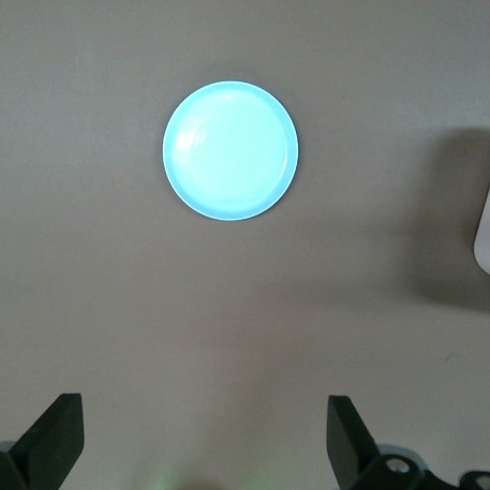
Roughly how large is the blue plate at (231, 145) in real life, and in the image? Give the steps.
True size ≈ 18.5 cm
Edge pixels: (230, 82), (230, 220)
Size in the image = 220 − 82 = 138 px
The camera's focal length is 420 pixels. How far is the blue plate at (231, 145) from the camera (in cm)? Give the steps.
Distance from the camera = focal length × true size ÷ size in the image = 420 × 18.5 ÷ 138 = 56.3 cm
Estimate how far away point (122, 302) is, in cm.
64.0
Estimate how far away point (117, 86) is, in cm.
57.3
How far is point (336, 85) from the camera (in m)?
0.561
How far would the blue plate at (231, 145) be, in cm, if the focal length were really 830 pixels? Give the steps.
Distance from the camera = focal length × true size ÷ size in the image = 830 × 18.5 ÷ 138 = 111.3 cm
